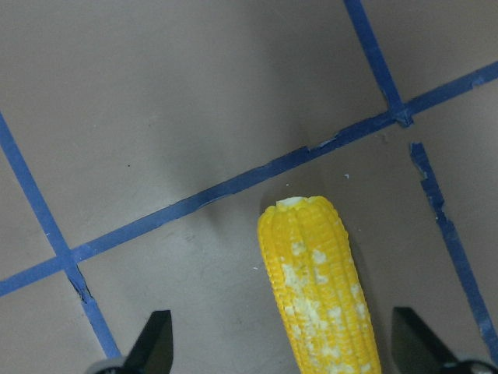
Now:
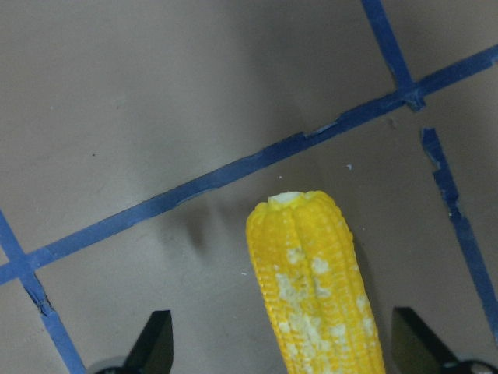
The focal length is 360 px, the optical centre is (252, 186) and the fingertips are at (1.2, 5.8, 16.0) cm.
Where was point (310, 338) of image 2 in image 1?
[311, 319]
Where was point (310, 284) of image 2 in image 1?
[311, 272]
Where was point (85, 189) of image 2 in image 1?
[121, 194]
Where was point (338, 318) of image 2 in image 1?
[335, 301]
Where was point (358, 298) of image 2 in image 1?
[352, 285]
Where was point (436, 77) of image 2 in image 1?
[422, 99]
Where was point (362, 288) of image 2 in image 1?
[356, 278]
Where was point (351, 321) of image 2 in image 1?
[346, 305]
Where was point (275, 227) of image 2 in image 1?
[282, 225]
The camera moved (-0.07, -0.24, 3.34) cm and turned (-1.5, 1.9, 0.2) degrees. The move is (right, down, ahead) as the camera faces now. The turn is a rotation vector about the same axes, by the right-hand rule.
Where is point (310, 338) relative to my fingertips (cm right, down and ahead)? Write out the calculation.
Same point in image 1: (311, 319)
Lens distortion: small
Corrected for the turn = (311, 319) rotated by (1.5, -1.9, -0.2) degrees = (299, 308)
Shift in y = 308 − 338 = -30 px
Pixels from centre = 308 − 186 = 122 px
Depth = (focal length × move down − pixels from centre × move ahead) ÷ shift = (360 × (-0.24) − 122 × 3.34) ÷ (-30) = (-86.4 − 407.48) ÷ (-30) = -493.88 ÷ (-30) = 16.5 cm
Right of the camera = (x − centre x) × depth ÷ focal length = (310 − 252) × 16.5 ÷ 360 = 2.7 cm
Down from the camera = (y − centre y) × depth ÷ focal length = (338 − 186) × 16.5 ÷ 360 = 7.0 cm
From the fingertips = (right, down, depth) − fingertips = (2.7, 7.0, 16.5) − (1.2, 5.8, 16.0) = (1.5, 1.2, 0.5) cm
If I closed now, would that point be between the fingertips? maybe
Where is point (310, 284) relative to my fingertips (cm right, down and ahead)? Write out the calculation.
Same point in image 1: (311, 272)
Lens distortion: small
Corrected for the turn = (311, 272) rotated by (1.5, -1.9, -0.2) degrees = (299, 262)
Shift in y = 262 − 284 = -22 px
Pixels from centre = 262 − 186 = 76 px
Depth = (focal length × move down − pixels from centre × move ahead) ÷ shift = (360 × (-0.24) − 76 × 3.34) ÷ (-22) = (-86.4 − 253.84) ÷ (-22) = -340.24 ÷ (-22) = 15.5 cm
Right of the camera = (x − centre x) × depth ÷ focal length = (310 − 252) × 15.5 ÷ 360 = 2.5 cm
Down from the camera = (y − centre y) × depth ÷ focal length = (284 − 186) × 15.5 ÷ 360 = 4.2 cm
From the fingertips = (right, down, depth) − fingertips = (2.5, 4.2, 15.5) − (1.2, 5.8, 16.0) = (1.3, -1.6, -0.5) cm
If I closed now, would that point be between the fingertips? maybe
